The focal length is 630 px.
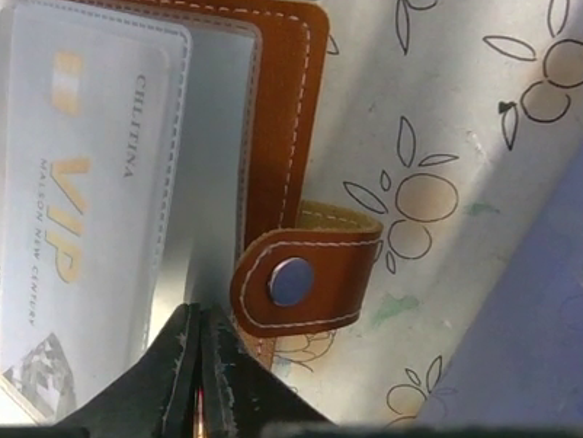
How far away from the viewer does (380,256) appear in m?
0.146

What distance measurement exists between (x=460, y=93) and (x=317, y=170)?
0.107 feet

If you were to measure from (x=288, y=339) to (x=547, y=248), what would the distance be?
61mm

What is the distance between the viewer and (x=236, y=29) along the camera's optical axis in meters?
0.125

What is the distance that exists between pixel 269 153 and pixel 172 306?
4.4 cm

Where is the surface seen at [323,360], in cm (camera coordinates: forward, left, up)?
(15.5, -0.7, -3.5)

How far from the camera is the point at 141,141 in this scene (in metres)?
0.132

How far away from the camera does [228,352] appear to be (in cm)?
10.7

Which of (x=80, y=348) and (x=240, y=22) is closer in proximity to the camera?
(x=240, y=22)

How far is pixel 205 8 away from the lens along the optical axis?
12.8 cm

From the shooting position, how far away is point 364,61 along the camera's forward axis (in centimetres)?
13.3

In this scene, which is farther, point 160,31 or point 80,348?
point 80,348

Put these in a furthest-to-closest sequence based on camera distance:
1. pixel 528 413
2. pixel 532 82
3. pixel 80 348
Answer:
pixel 80 348 → pixel 532 82 → pixel 528 413

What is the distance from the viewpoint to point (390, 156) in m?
0.139

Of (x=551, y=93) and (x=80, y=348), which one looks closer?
(x=551, y=93)

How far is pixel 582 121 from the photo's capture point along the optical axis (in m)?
0.134

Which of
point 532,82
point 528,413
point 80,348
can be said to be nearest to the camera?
point 528,413

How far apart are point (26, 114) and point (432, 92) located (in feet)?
0.283

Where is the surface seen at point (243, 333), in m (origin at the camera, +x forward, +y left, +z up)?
(0.124, 0.010, -0.023)

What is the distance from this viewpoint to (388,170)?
0.458 feet

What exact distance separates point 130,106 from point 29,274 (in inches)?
2.03

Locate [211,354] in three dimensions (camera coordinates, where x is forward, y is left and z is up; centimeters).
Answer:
(10.7, 1.4, -2.3)

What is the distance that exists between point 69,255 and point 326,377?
7.0 centimetres
